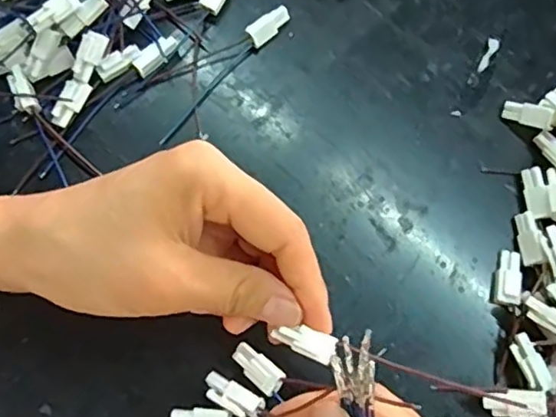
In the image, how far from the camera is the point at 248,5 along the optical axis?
0.329 m

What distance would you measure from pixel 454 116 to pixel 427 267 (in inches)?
3.16

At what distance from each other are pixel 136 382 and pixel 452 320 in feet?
0.481

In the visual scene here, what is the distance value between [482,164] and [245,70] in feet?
0.431

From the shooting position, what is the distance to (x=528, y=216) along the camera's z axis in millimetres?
293

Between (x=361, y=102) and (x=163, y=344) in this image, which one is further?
(x=361, y=102)

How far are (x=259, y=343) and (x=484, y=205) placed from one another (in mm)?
129

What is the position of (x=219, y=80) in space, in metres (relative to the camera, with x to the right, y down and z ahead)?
(-0.030, -0.068, 0.320)

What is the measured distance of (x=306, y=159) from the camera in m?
0.309

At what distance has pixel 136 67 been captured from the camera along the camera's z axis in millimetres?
311

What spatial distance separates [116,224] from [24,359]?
0.110 metres

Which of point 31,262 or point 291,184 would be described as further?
point 291,184

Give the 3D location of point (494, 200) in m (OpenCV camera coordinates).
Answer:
(0.107, -0.004, 0.303)

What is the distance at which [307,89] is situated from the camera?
0.319m

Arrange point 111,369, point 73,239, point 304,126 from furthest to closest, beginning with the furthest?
1. point 304,126
2. point 111,369
3. point 73,239

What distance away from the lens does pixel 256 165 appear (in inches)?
12.19

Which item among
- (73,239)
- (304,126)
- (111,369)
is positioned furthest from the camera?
(304,126)

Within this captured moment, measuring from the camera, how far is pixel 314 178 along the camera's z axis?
30.6 cm

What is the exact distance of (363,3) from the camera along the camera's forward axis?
12.95 inches

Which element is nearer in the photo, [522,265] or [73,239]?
[73,239]

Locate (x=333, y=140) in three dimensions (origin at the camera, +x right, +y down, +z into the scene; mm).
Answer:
(28, -35, 312)

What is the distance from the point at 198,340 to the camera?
0.910 ft

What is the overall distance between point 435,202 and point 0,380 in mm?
218
